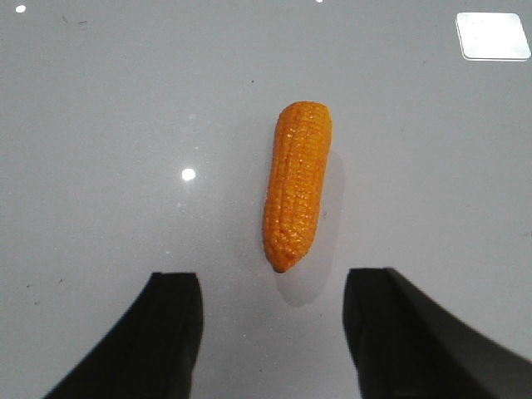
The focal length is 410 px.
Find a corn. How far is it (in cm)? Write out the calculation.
Pixel: (303, 130)
Endpoints: (283, 271), (308, 101)
Span in pixels = √((308 − 283)² + (271 − 101)²) = 172 px
True span ≈ 12.9 cm
Depth = focal length × true span / span in pixels = 410 × 12.9 / 172 = 30.8 cm
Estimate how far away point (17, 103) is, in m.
0.380
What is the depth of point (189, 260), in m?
0.302
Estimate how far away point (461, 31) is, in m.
0.401
